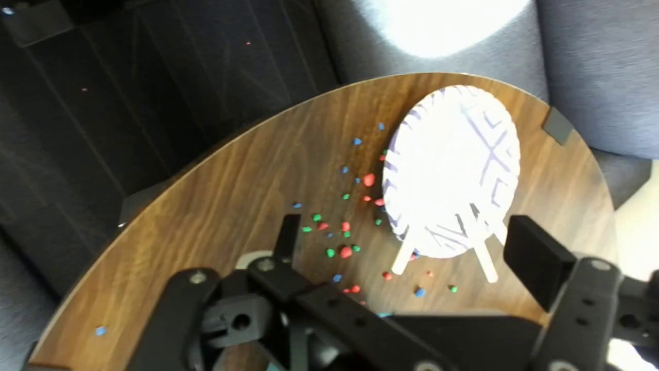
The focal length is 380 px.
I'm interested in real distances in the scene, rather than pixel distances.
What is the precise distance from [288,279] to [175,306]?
0.098 feet

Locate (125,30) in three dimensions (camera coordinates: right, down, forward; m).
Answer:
(-0.582, -0.438, 1.062)

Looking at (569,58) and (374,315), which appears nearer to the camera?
(374,315)

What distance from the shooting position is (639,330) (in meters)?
0.112

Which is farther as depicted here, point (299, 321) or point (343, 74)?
point (343, 74)

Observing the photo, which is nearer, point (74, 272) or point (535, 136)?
point (535, 136)

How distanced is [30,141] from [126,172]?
0.240 metres

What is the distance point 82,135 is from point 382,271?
3.484 ft

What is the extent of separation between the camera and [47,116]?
1.025 metres

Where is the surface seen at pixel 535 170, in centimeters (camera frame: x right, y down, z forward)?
(22.9, -1.8, 42.7)

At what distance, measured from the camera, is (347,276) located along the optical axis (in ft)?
1.135

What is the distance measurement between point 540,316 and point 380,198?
12.73 inches

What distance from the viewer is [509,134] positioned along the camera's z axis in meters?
0.343

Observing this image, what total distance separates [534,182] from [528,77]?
93.5 cm

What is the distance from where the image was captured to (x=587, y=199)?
1.591 feet

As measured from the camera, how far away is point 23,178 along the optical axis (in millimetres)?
1032

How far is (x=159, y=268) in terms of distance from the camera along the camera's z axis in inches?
10.68

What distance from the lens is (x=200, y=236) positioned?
0.281 meters

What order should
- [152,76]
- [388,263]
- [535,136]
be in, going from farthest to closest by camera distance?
[152,76] > [535,136] > [388,263]

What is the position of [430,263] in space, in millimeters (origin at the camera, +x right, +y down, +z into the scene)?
(100, 78, 387)

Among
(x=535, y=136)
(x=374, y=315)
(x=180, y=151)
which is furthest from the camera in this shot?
(x=180, y=151)

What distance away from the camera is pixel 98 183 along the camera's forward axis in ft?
3.664

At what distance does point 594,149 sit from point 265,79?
3.771 feet
